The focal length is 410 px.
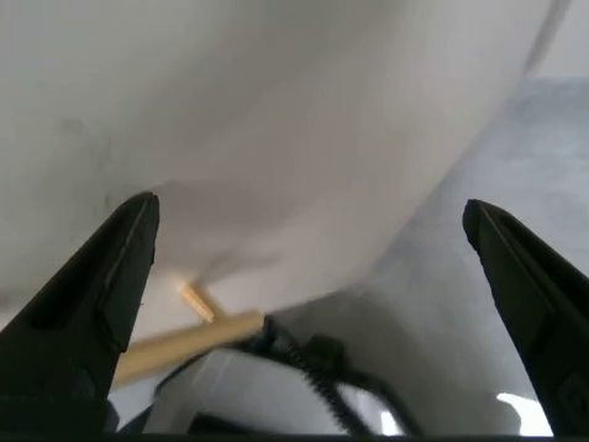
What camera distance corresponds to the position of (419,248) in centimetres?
70.5

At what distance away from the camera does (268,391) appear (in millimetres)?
539

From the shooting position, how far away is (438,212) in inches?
27.53

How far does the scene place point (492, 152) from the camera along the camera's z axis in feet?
2.238

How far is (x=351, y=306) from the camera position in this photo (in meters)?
0.739

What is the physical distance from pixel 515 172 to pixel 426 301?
25.9cm

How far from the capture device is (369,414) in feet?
1.706

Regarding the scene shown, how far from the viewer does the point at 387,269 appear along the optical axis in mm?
718

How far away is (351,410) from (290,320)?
278mm

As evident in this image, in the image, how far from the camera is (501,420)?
646mm

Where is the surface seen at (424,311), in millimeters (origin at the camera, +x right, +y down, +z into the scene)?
(219, 154, 692)

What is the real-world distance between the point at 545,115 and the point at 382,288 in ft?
1.280

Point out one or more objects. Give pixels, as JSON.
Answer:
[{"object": "handle", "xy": [188, 338]}, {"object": "door", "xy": [261, 110]}]

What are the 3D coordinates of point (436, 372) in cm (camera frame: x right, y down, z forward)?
(23.8, 25.5, 68.6)

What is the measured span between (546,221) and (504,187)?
0.082 meters
